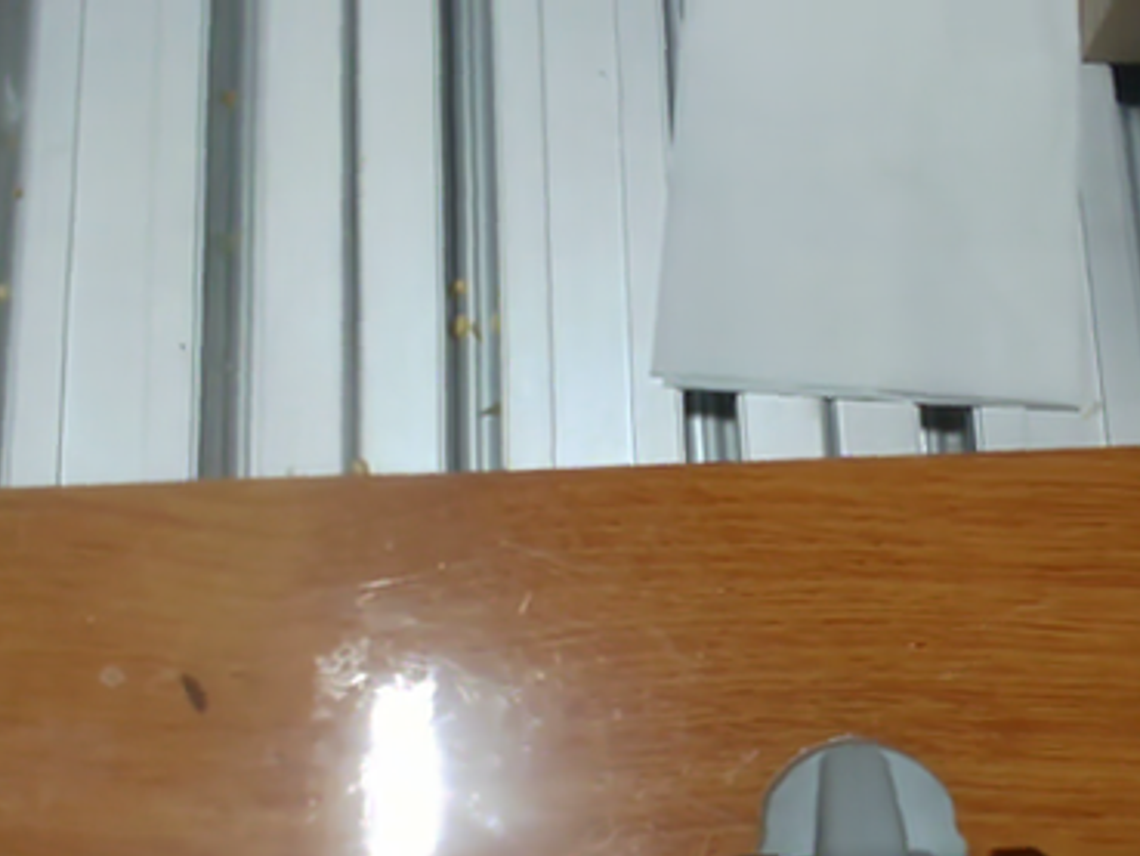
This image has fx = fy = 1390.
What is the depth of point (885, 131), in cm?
27.8
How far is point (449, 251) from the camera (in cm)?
27.0
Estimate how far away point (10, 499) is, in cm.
25.4
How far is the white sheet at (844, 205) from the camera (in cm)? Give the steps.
True span ≈ 8.1 cm
Edges: (668, 205), (1076, 205)
Span in pixels = 1076 - 668 = 408 px
Depth = focal length · true span / span in pixels = 1390 · 8.1 / 408 = 27.6 cm
